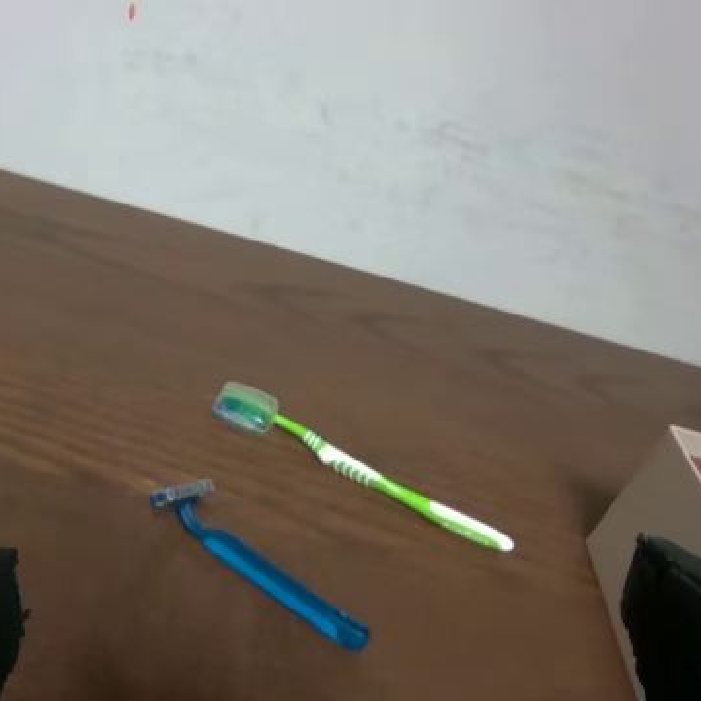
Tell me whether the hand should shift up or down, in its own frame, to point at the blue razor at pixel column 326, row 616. down
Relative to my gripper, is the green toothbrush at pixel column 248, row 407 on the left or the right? left
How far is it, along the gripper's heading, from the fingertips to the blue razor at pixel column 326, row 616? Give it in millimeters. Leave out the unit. 127
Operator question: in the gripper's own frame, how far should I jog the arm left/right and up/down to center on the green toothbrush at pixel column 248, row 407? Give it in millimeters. left by 36 and down by 122
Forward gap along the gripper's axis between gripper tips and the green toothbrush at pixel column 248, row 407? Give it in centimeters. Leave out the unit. 25.1
